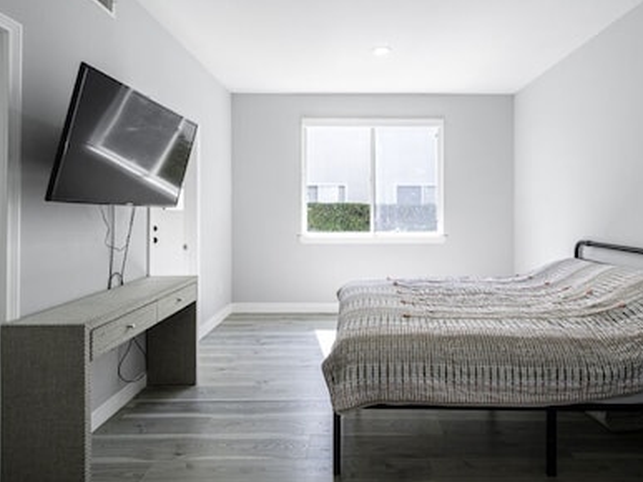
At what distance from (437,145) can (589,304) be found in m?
3.53

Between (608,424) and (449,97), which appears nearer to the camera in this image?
(608,424)

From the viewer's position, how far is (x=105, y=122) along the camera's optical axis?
2.52m

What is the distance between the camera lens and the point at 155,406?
11.0ft

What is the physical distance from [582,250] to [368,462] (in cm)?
252

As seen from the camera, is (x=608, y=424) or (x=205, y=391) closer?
(x=608, y=424)

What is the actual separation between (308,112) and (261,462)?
4223 mm

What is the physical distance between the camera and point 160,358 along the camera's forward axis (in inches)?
147

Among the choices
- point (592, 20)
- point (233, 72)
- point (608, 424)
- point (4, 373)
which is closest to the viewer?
point (4, 373)

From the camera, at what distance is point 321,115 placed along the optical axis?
598 centimetres

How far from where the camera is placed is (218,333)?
5.19 metres

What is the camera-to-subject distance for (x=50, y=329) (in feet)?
7.27

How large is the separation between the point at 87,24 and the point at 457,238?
4.40m

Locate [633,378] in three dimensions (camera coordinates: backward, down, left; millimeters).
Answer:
(-2205, 581, -1331)

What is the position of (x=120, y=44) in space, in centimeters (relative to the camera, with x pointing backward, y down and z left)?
(-316, -118, 119)

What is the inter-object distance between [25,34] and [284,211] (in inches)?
154

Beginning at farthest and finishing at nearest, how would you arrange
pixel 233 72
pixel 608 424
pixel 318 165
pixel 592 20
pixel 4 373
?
pixel 318 165, pixel 233 72, pixel 592 20, pixel 608 424, pixel 4 373

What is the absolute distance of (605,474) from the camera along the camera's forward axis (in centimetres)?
238

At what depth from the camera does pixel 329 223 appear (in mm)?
6146

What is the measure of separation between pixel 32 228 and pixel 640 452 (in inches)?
120

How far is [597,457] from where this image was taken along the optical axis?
253 cm

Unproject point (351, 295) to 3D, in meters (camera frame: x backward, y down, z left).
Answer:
(-3.40, 0.34, -0.20)

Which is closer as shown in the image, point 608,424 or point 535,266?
point 608,424
